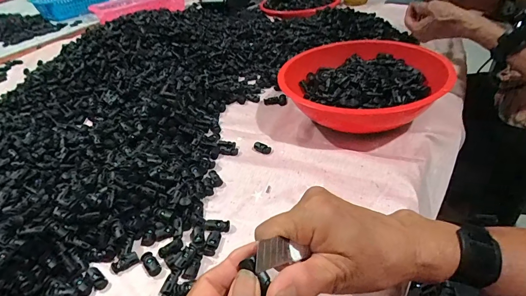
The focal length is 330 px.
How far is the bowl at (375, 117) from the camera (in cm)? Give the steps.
Edge pixels: (277, 79), (457, 79)
Real size ≈ 28.9 cm
Apparent size = 457 - 277 = 180 px
Depth = focal length · real size / apparent size = 330 · 28.9 / 180 = 53.0 cm
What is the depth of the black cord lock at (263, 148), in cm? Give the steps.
Edge pixels: (253, 145), (271, 152)
Real size ≈ 2.9 cm
Apparent size = √((271 - 253)² + (152 - 145)²) = 19 px
Depth = focal length · real size / apparent size = 330 · 2.9 / 19 = 50.4 cm
